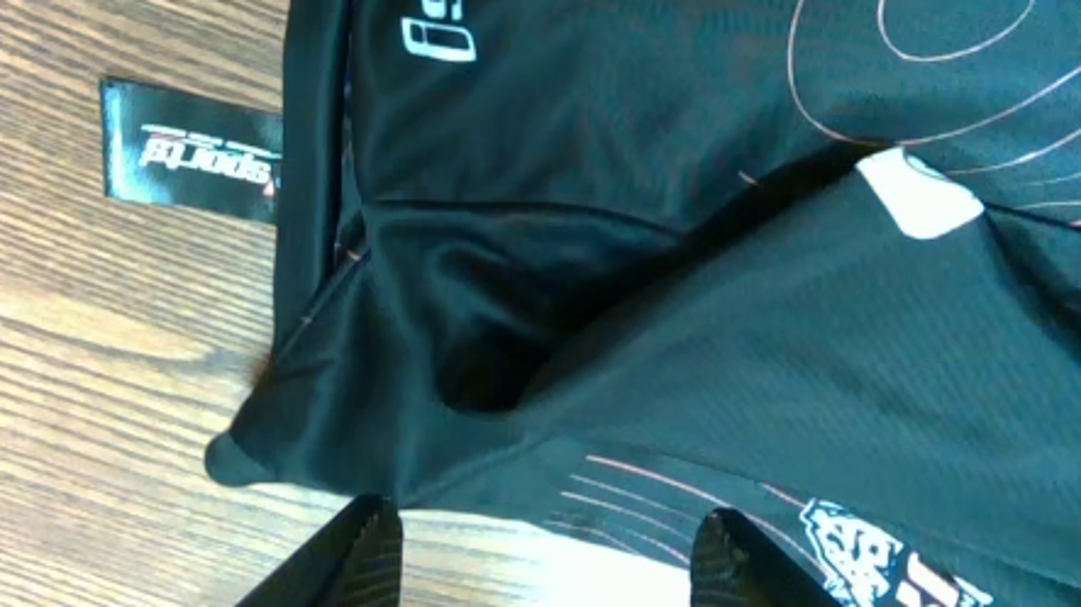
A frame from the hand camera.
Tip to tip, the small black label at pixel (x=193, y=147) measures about 4.4 centimeters.
